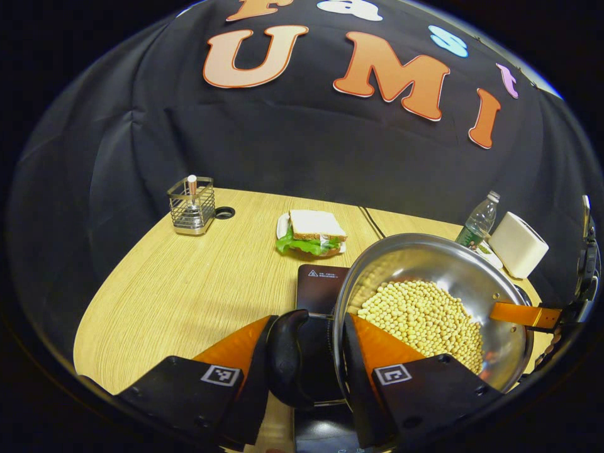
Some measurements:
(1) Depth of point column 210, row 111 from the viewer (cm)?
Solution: It's 47.0 cm away.
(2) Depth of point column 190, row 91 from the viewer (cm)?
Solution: It's 41.9 cm away.
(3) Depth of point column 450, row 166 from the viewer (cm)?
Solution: It's 57.0 cm away.
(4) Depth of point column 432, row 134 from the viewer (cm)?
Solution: It's 49.7 cm away.
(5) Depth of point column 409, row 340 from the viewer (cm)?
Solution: It's 15.6 cm away.
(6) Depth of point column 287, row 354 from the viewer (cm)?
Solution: It's 9.1 cm away.
